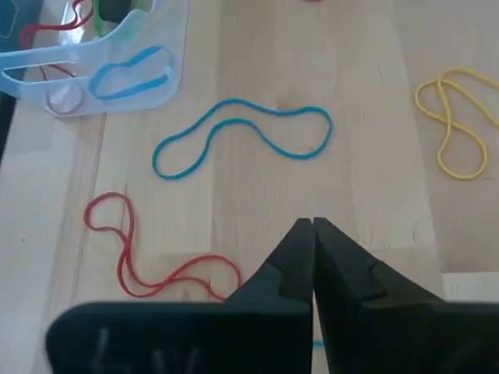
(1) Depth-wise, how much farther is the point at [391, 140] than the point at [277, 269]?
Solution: 14.7 centimetres
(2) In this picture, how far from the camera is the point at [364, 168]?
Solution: 21.8 centimetres
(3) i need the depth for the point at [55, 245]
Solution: 25.1 centimetres
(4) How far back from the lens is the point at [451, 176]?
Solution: 20.3 centimetres
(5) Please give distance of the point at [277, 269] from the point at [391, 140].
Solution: 17.9 centimetres
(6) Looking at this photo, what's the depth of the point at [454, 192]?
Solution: 19.9 centimetres
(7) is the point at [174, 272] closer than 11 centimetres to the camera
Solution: No
